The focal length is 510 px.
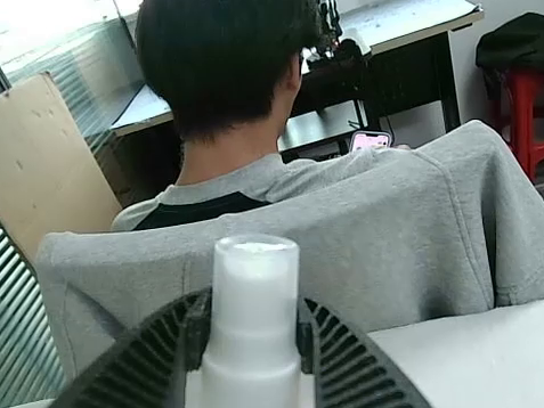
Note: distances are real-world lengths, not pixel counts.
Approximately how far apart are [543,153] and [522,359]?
1804 millimetres

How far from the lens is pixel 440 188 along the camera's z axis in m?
0.46

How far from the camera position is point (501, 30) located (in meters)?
2.05

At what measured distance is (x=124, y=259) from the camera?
48.9 cm

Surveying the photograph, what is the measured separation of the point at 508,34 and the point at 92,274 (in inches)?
78.41

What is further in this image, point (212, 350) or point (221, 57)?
point (221, 57)

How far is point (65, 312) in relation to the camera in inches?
20.31

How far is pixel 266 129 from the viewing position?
0.57m

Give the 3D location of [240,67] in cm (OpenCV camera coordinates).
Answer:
(-3.1, -13.4, 51.4)

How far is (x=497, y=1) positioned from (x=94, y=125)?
1623mm

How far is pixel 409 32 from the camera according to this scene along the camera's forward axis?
156.1 centimetres

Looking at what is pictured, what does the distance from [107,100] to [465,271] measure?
1.45 m

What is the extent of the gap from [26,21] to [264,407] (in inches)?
58.66

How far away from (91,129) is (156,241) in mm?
1167

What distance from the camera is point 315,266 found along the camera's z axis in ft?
1.56

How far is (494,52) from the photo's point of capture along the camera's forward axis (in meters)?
1.99

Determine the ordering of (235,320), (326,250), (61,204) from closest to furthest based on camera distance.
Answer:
(235,320) < (326,250) < (61,204)

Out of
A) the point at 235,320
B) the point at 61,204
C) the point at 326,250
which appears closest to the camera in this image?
the point at 235,320

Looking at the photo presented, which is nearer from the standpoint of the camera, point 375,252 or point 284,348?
point 284,348

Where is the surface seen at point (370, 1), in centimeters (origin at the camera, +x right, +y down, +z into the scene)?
(38.3, -78.8, 205.2)

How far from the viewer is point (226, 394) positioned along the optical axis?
4.88 inches

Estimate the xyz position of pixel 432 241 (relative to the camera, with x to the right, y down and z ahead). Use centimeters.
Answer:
(15.0, 3.5, 47.9)

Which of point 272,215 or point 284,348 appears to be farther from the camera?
point 272,215
